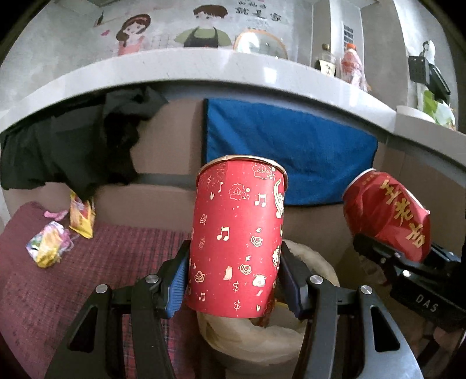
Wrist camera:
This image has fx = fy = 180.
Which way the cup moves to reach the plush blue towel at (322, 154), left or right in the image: right.
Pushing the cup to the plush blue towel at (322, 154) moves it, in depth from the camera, farther
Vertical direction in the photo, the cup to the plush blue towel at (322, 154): up.
